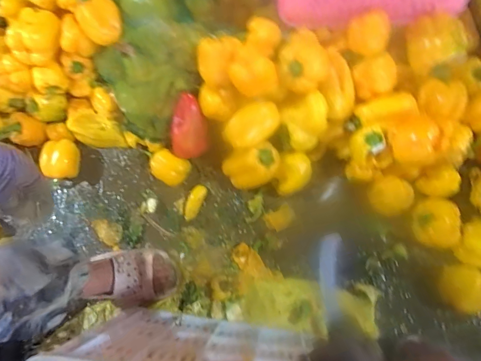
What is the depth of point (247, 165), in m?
0.69
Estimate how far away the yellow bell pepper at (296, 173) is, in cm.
73.5
